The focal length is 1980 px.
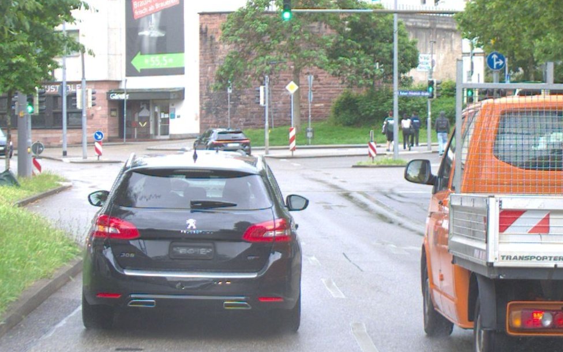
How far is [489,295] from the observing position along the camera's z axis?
44.2ft

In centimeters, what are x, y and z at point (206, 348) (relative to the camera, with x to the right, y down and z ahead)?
(-56, 129, 1484)

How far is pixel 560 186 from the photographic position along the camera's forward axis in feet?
44.2

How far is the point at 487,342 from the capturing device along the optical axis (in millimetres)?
13319

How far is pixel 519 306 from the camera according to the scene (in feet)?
38.3

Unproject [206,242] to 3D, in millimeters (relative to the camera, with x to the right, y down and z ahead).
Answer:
(-555, 490, 14723)

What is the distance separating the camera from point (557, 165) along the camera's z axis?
13.4 m

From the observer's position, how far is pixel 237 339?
15571 mm

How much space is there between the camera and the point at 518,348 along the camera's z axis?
11.8 metres

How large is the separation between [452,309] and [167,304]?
2.26 metres

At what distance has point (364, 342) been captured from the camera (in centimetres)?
1579

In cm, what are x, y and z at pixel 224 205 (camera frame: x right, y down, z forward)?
(-44, 22, 1502)

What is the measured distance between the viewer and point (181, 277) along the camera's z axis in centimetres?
1483
